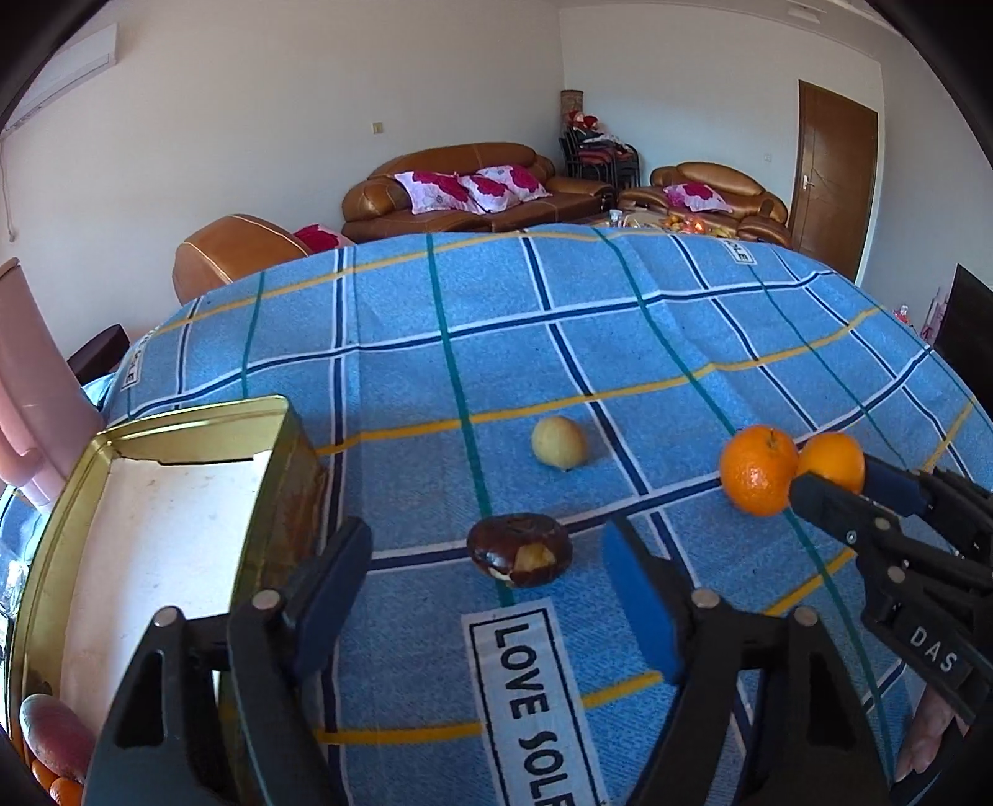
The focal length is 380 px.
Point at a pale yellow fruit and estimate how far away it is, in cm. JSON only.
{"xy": [559, 441], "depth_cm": 18.2}
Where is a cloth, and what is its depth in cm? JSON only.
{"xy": [559, 348], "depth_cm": 25.8}
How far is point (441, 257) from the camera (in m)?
0.281
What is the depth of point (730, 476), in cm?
15.8
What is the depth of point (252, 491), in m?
0.185
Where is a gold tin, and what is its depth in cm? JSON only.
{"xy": [283, 472], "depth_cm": 14.6}
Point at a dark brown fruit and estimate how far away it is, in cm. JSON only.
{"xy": [520, 549], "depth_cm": 13.0}
